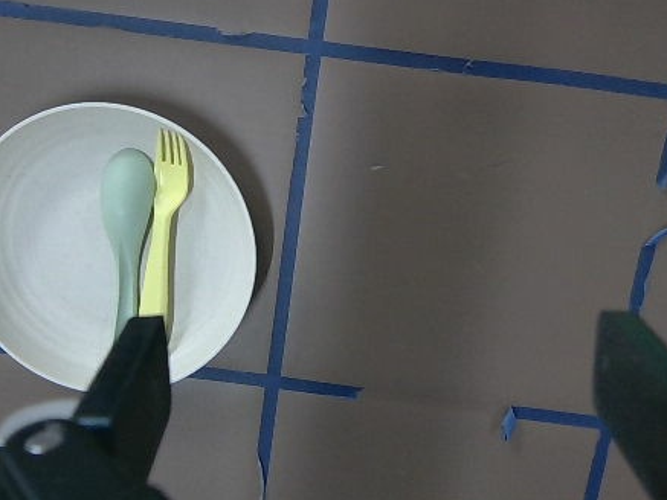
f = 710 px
* **sideways offset of the plate near x=35, y=266 from fingertips (centimeters; positive means right):** -22.1
* **sideways offset of the fork from fingertips (centimeters; count right as positive):** -12.1
* **depth at the fork (centimeters):** 46.7
